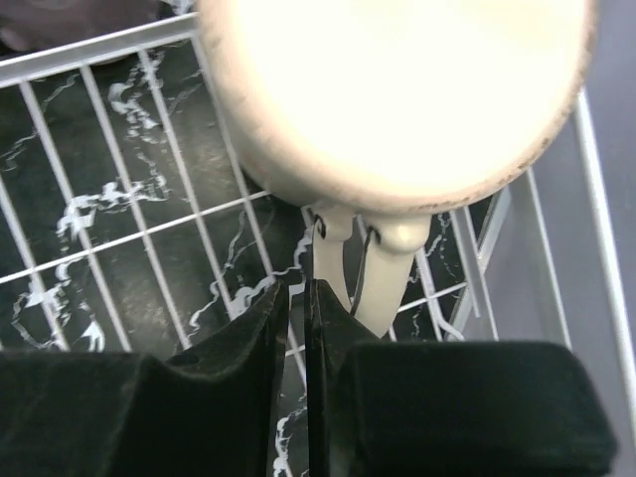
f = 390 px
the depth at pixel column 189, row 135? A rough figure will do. 23 cm
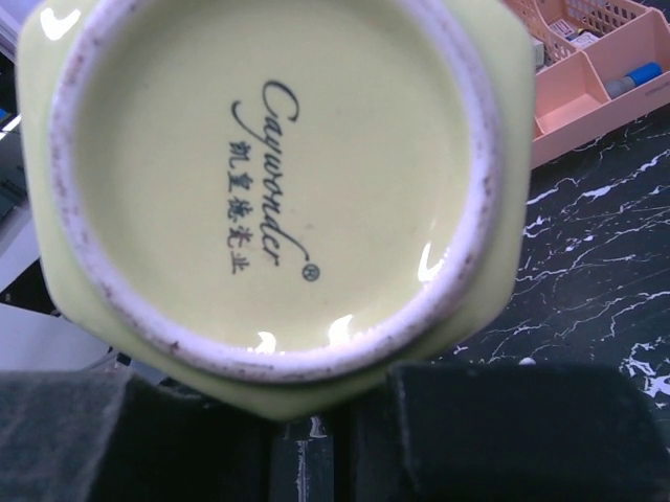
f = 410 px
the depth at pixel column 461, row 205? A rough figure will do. 6 cm
